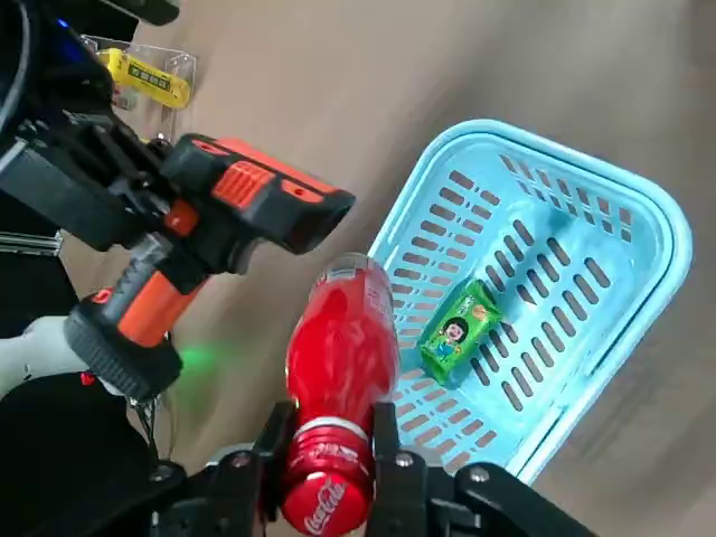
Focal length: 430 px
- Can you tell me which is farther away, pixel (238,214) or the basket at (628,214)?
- The basket at (628,214).
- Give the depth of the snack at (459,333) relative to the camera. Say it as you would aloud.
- Fifty-three centimetres.
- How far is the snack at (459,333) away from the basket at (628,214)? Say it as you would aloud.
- Twenty-four centimetres.
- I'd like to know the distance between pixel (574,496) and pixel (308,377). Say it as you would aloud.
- Forty-six centimetres.
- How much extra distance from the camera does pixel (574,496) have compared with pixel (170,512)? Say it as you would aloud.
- Thirty-eight centimetres.
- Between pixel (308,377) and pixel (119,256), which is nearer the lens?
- Pixel (308,377).
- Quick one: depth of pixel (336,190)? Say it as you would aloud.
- Twenty-six centimetres.
